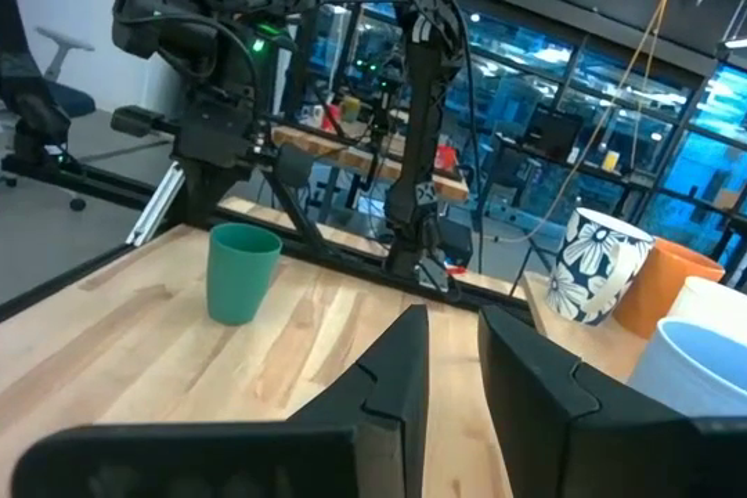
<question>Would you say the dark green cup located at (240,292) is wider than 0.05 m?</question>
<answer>Yep.</answer>
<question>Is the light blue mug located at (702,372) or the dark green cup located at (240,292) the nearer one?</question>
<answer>The light blue mug.</answer>
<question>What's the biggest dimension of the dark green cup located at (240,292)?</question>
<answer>About 0.117 m.</answer>
